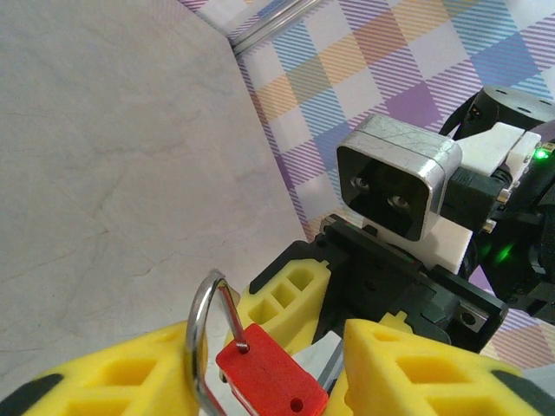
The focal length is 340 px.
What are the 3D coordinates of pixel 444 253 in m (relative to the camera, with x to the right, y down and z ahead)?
(0.079, 0.020, 0.156)

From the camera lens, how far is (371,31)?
2.438ft

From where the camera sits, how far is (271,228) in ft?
1.96

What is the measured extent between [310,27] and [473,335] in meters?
0.81

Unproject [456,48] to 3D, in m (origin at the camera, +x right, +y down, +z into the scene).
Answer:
(0.370, -0.322, 0.678)

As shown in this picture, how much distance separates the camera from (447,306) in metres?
0.14

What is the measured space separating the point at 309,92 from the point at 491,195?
74.5cm

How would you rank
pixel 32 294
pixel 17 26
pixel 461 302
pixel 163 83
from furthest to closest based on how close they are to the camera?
pixel 163 83 > pixel 17 26 > pixel 32 294 > pixel 461 302

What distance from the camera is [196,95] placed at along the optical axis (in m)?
0.55

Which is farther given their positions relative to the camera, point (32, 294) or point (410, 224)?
point (32, 294)

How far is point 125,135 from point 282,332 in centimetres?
30.2

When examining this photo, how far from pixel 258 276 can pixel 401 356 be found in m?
0.10

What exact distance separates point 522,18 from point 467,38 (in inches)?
3.52

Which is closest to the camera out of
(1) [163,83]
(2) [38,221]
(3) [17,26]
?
(2) [38,221]

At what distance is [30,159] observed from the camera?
0.26m

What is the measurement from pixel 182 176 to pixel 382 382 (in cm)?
39.8

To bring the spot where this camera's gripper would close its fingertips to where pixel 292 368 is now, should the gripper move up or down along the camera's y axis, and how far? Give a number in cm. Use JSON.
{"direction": "down", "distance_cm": 2.1}

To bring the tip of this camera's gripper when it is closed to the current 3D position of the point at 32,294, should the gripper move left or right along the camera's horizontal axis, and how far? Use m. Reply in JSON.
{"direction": "left", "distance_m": 0.163}

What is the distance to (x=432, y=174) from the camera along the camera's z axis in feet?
0.38

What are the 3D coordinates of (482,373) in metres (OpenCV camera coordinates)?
(0.039, 0.030, 0.063)

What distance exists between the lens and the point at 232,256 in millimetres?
459

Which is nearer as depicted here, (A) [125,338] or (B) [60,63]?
(A) [125,338]

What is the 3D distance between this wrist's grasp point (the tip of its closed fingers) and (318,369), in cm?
51.0

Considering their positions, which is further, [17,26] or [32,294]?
[17,26]

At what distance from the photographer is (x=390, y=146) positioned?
0.413 ft

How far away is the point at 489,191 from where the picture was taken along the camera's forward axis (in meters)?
0.12

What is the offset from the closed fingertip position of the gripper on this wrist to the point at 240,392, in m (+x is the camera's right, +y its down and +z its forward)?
(-0.012, 0.027, 0.022)
